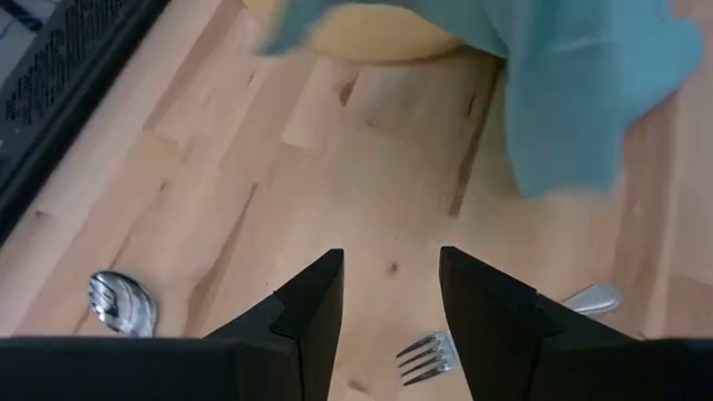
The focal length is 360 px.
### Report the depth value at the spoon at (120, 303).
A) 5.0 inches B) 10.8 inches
B) 10.8 inches

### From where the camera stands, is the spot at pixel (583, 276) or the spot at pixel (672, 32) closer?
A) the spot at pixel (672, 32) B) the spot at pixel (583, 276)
B) the spot at pixel (583, 276)

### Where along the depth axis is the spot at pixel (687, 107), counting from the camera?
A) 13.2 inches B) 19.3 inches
A) 13.2 inches

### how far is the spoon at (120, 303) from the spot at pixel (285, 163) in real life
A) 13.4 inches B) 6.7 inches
B) 6.7 inches

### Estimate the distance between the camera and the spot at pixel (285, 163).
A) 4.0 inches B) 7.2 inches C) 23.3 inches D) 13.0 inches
D) 13.0 inches

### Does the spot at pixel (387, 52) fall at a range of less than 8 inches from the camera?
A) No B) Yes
A) No

